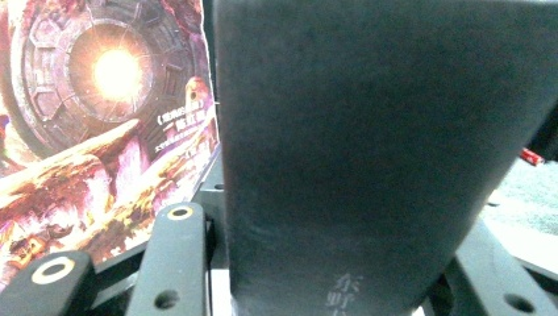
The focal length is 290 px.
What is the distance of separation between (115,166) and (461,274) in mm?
166

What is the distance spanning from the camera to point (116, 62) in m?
0.149

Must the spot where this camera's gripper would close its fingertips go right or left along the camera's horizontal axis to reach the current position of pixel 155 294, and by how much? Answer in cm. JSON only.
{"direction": "left", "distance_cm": 3.0}

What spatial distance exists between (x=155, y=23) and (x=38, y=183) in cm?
10.3

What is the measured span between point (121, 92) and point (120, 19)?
0.123ft

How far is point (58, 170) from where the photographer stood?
13.4 centimetres

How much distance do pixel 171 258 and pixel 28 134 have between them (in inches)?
4.28

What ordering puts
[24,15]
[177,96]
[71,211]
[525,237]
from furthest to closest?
[525,237] → [177,96] → [71,211] → [24,15]

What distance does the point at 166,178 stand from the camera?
19.6 cm

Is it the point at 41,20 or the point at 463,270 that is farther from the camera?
the point at 41,20

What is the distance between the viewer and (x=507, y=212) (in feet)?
4.506

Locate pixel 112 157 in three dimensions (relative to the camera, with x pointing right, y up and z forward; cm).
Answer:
(-9.2, 0.0, 15.8)

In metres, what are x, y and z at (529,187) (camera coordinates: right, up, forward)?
(1.380, -0.163, 1.558)

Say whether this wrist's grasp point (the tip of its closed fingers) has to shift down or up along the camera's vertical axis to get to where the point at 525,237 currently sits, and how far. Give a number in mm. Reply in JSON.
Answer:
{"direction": "down", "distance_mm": 79}

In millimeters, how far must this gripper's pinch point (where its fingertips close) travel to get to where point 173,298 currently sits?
70

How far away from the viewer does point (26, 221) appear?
4.97 inches

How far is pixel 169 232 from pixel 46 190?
0.339 ft

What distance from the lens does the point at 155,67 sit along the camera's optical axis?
0.561ft

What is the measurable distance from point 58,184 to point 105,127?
0.036 metres

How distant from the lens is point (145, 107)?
170mm

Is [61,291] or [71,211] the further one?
[71,211]

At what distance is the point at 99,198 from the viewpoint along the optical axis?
0.156 m

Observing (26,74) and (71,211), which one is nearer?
(26,74)

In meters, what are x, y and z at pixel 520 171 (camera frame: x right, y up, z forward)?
(1.436, -0.083, 1.683)

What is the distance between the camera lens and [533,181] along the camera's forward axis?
5.274 feet

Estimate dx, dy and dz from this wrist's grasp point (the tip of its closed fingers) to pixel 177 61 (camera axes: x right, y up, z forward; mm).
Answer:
(-74, 69, 71)

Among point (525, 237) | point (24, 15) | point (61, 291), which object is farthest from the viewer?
point (525, 237)
